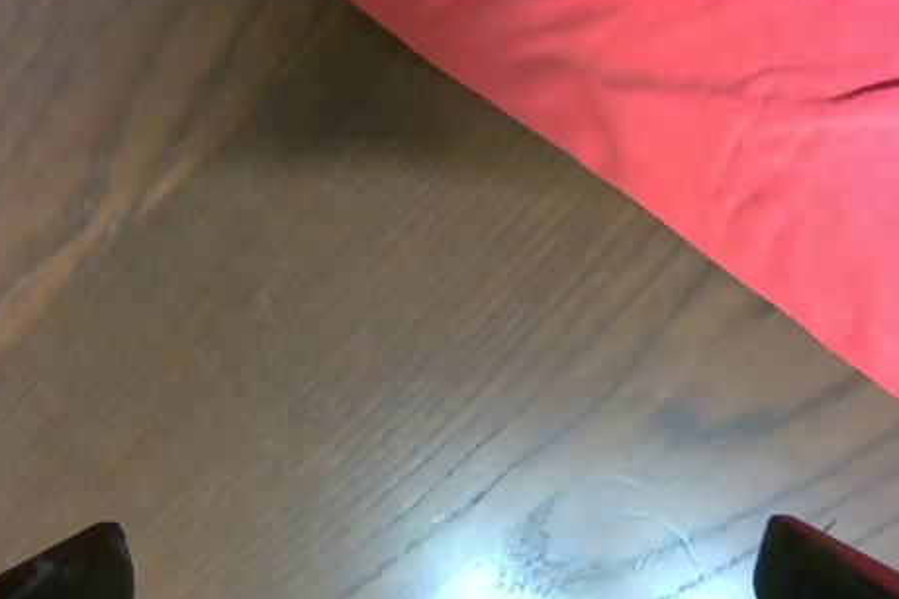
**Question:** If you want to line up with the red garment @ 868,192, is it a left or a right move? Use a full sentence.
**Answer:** With respect to the fingers, the red garment @ 868,192 is located on the right.

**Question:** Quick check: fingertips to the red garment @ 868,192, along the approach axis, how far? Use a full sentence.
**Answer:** Measured along the approach axis, the fingertips are short of the red garment @ 868,192 by 5.6 inches.

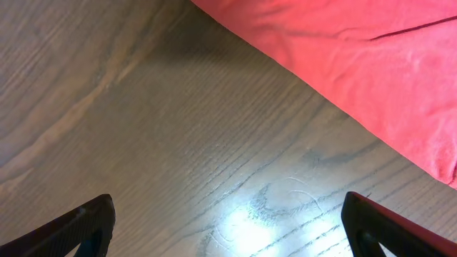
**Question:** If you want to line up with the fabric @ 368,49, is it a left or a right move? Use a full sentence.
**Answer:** With respect to the fingers, the fabric @ 368,49 is located on the right.

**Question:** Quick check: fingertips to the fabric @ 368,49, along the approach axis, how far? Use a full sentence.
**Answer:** Measured along the approach axis, the fingertips are short of the fabric @ 368,49 by 5.9 inches.

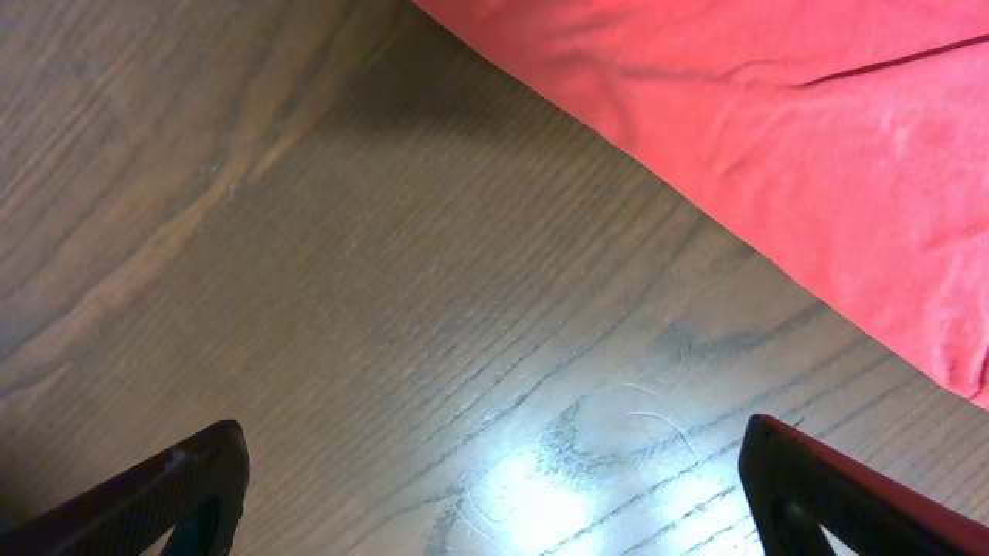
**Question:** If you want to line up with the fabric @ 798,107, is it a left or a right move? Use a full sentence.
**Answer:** With respect to the fingers, the fabric @ 798,107 is located on the right.

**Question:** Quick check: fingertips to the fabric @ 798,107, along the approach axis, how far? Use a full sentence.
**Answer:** Measured along the approach axis, the fingertips are short of the fabric @ 798,107 by 5.9 inches.

